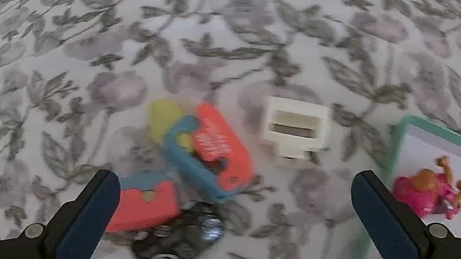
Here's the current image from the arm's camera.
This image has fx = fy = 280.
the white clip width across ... 5 centimeters
